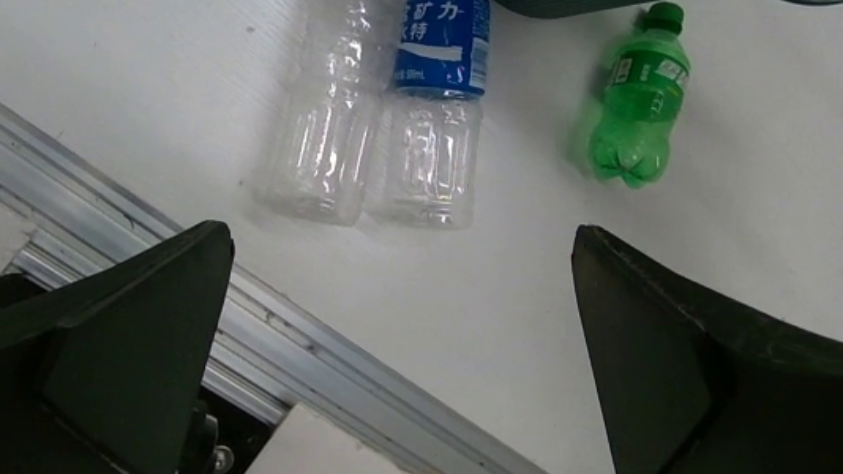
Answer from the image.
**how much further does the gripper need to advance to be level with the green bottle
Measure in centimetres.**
Approx. 23.8 centimeters.

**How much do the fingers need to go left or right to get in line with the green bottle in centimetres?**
Right 16.6 centimeters.

